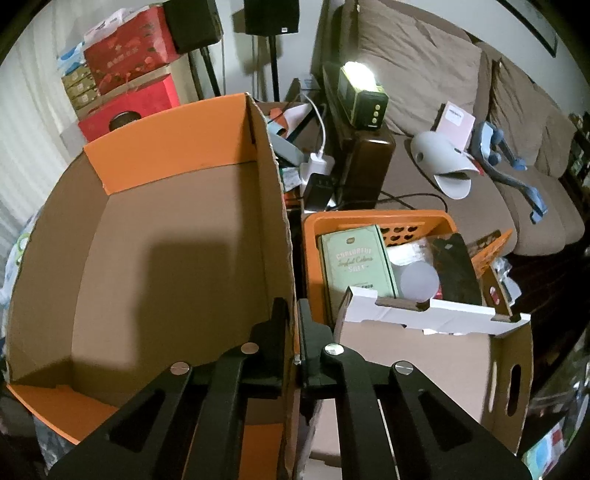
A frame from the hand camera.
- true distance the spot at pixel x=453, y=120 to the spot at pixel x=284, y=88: 72.9 cm
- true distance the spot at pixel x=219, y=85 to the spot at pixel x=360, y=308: 103.9 cm
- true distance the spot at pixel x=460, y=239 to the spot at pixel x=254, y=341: 32.1 cm
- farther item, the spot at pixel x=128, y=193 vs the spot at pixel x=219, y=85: The spot at pixel x=219, y=85
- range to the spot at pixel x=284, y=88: 86.5 cm
